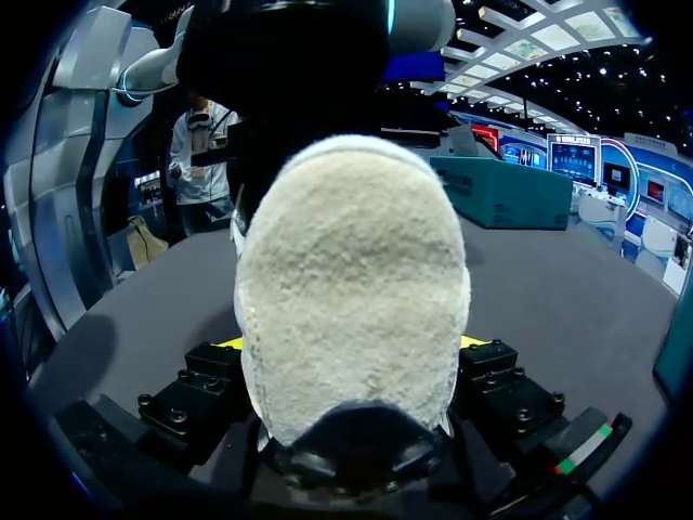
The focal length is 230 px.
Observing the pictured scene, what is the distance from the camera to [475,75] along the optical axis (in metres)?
3.783

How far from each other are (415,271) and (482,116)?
6522mm

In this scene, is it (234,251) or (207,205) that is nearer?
(234,251)

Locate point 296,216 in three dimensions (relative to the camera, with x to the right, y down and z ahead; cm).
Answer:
(-1.2, -0.8, 5.0)

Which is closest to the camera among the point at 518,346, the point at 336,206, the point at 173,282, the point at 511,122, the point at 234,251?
the point at 336,206

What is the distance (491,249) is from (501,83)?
6628mm

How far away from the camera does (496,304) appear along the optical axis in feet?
0.593

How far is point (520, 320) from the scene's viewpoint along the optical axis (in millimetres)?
154

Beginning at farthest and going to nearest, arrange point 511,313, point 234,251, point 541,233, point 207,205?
1. point 207,205
2. point 541,233
3. point 234,251
4. point 511,313

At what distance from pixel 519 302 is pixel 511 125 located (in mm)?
6742

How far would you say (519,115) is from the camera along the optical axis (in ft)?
13.740

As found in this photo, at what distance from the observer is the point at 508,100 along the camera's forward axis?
4.090 metres

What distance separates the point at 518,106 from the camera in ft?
13.461

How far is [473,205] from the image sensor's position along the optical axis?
0.447 metres

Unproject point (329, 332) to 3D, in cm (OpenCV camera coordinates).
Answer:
(-0.5, 1.9, 5.0)

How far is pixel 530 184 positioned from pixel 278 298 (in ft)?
1.716

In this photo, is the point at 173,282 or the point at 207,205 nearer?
the point at 173,282

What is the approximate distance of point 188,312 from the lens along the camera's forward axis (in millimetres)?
176

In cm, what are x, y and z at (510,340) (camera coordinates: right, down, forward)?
(12.3, 7.0, 13.6)

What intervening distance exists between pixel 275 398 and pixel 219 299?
18.9 cm

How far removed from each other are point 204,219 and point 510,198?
161.7 centimetres

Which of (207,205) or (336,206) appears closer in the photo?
(336,206)

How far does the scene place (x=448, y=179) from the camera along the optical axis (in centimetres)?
56.2
